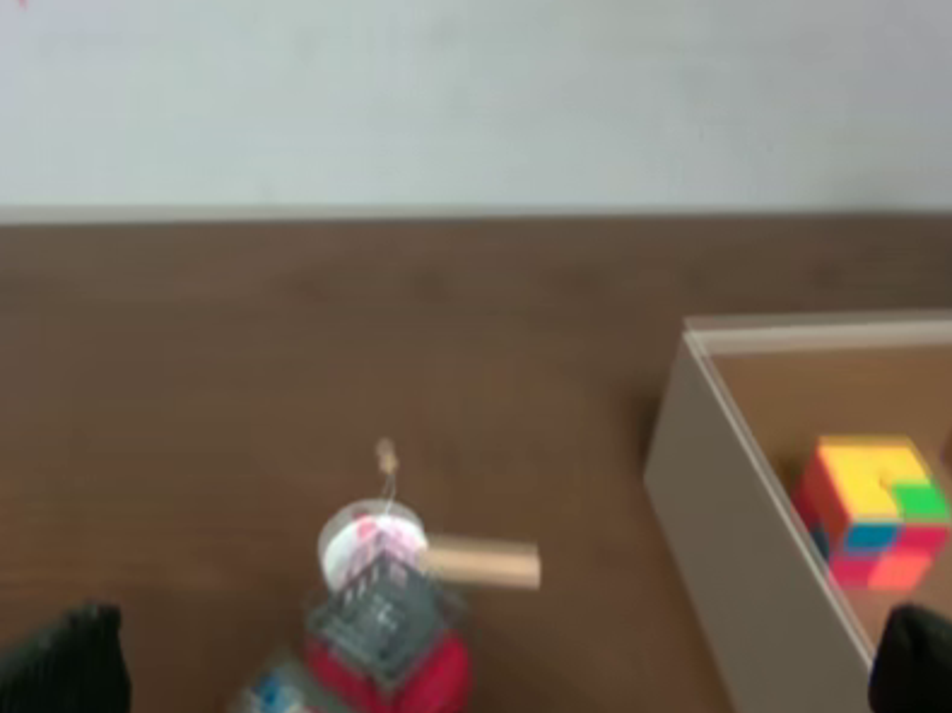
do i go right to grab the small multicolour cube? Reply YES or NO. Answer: YES
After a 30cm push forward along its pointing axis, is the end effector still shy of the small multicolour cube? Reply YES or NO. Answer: NO
